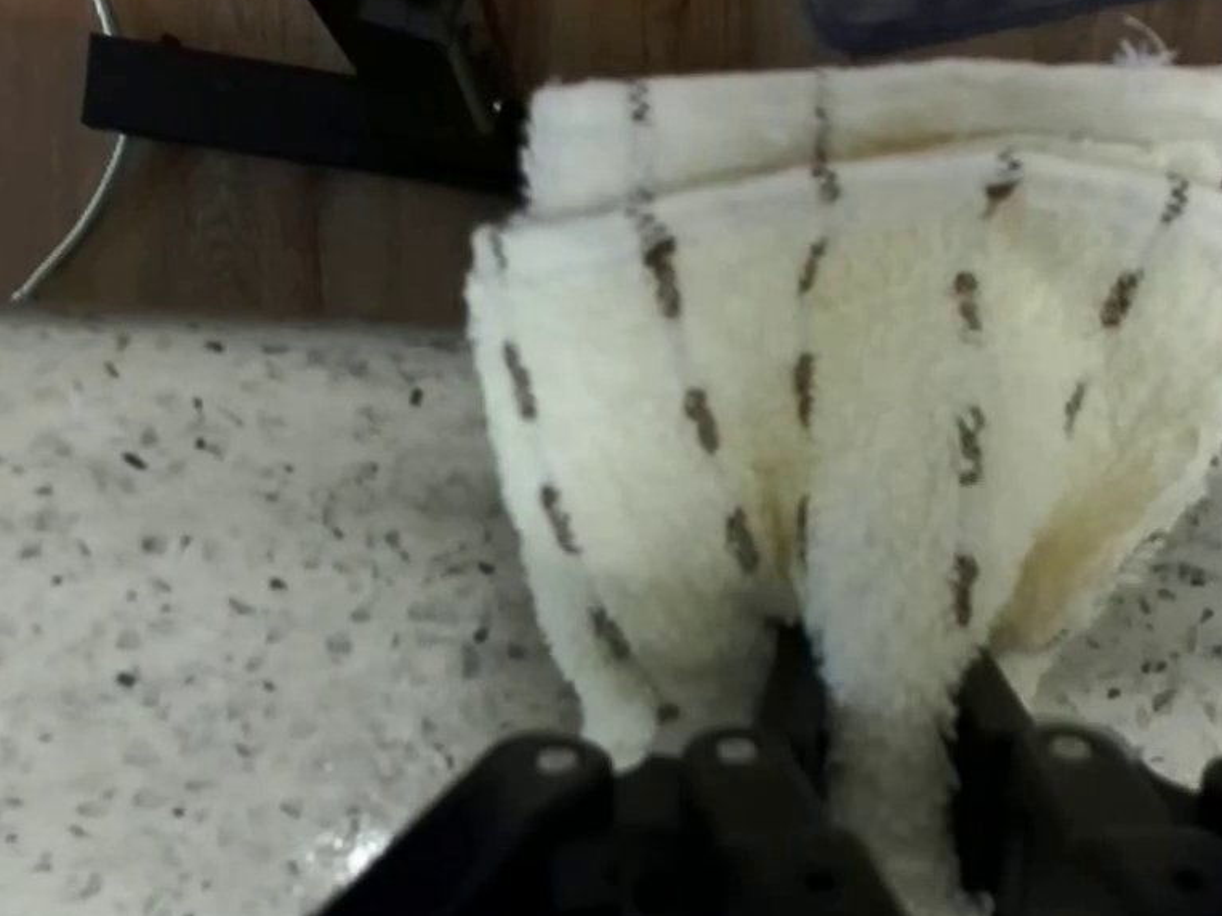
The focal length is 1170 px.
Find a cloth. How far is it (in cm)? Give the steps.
Pixel: (735, 357)
Edges: (522, 207), (1158, 545)
Apparent size = sqrt((1158 - 522)^2 + (545 - 207)^2) = 720 px
Physical size ≈ 9.3 cm
Distance = focal length * physical size / apparent size = 1170 * 9.3 / 720 = 15.1 cm
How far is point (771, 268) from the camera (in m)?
0.14
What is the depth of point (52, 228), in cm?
101.2
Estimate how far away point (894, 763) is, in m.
0.14
